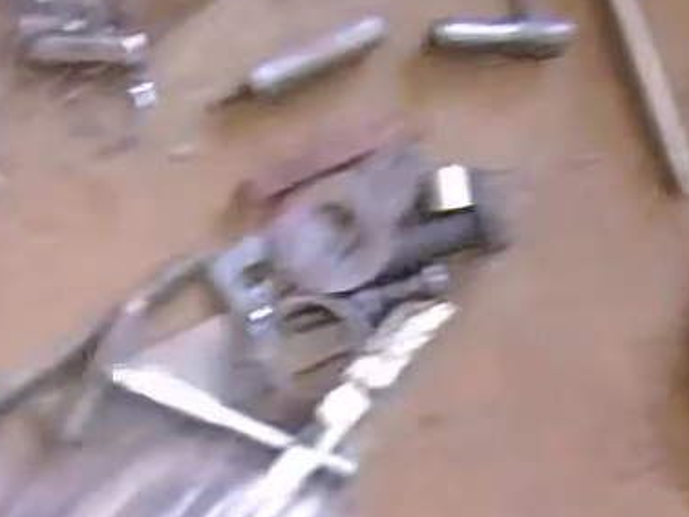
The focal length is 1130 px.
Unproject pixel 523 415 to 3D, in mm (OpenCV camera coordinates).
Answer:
(66, 58, 439)

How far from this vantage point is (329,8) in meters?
0.412

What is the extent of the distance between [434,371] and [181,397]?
0.093 meters

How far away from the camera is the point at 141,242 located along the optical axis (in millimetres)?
410

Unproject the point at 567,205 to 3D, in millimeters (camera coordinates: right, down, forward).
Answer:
(83, -21, 429)

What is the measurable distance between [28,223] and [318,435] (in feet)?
0.422

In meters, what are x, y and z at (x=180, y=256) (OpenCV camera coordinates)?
(-0.060, -0.001, 0.410)

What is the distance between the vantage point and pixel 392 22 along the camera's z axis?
1.353ft

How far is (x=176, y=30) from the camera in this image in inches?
15.83

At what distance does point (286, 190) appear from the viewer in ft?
1.353

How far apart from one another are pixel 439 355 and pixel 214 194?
0.333 ft

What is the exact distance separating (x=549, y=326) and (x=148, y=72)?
17.7cm

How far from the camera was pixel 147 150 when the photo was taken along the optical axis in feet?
1.334

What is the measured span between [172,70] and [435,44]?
0.320 feet

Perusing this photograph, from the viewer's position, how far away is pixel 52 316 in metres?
0.406

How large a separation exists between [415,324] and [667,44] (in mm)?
142

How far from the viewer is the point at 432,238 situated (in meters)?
0.408

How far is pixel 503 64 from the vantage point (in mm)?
419
